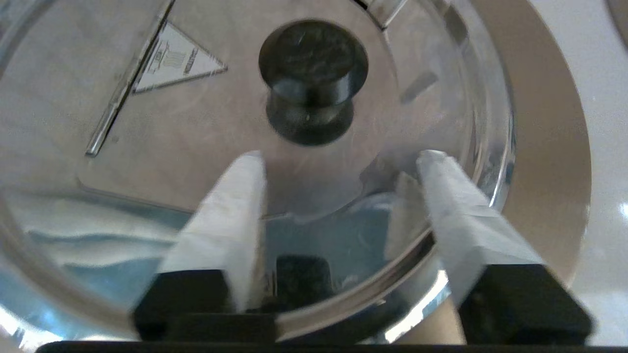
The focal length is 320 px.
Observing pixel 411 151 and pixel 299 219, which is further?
pixel 411 151

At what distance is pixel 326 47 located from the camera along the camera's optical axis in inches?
5.22

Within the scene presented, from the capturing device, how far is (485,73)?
0.522 ft

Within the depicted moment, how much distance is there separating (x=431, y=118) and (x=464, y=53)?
0.139ft

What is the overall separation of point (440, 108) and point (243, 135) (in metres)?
0.10

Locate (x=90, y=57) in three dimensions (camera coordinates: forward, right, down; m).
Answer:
(0.153, -0.109, -0.060)

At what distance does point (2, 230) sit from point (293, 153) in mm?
111

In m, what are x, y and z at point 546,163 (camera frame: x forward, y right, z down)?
(0.139, 0.102, -0.008)

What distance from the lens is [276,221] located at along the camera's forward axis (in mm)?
103

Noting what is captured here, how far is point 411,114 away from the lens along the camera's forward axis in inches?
6.19

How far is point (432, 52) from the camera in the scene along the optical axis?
0.17 m

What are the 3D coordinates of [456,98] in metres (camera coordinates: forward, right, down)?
(0.159, 0.071, -0.041)

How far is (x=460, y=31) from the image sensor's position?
0.556ft

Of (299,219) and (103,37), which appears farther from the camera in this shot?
(103,37)

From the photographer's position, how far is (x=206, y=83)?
0.15 meters

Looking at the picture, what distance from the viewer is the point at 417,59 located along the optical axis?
169mm

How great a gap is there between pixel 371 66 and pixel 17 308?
0.568 feet

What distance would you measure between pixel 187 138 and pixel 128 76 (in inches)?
1.77

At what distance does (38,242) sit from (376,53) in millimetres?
169

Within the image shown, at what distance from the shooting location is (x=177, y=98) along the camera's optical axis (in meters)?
0.15
